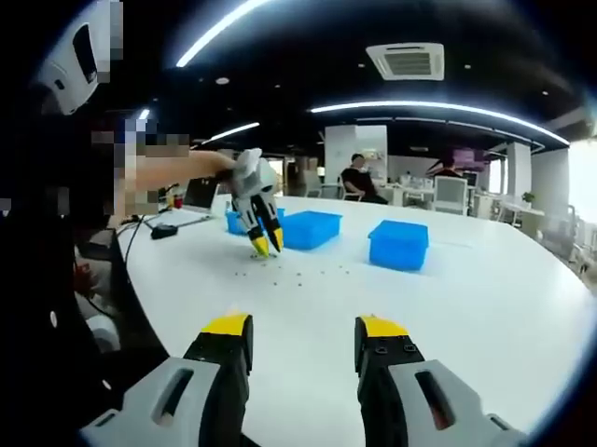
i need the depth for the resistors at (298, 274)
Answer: 33.4 cm.
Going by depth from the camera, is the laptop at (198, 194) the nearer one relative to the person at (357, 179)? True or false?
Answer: True.
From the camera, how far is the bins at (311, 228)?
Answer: 43.0 cm.
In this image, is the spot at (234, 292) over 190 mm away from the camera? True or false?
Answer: True.
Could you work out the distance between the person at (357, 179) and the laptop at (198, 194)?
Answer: 245.1 cm.
